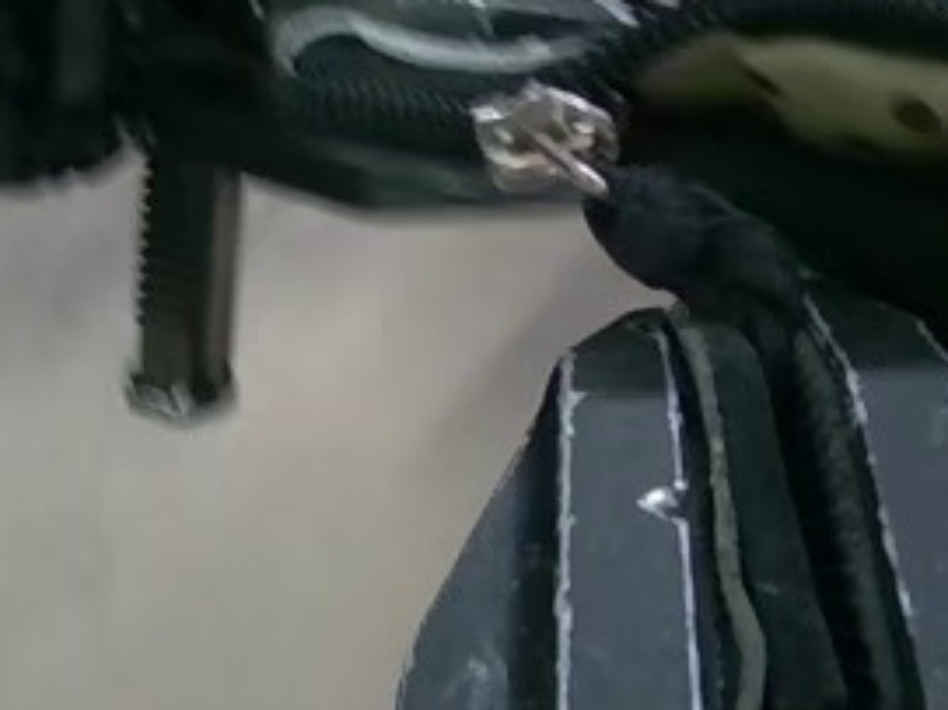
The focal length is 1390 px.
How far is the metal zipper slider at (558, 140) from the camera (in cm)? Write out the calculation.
Real size ≈ 1.3 cm
Edges: (478, 133), (618, 146)
Size in pixels = sqrt((618 - 478)^2 + (146 - 133)^2) = 141 px
Depth = focal length * real size / size in pixels = 1390 * 1.3 / 141 = 12.8 cm
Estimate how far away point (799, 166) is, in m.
0.100
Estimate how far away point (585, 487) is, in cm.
6.9
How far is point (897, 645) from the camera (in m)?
0.061
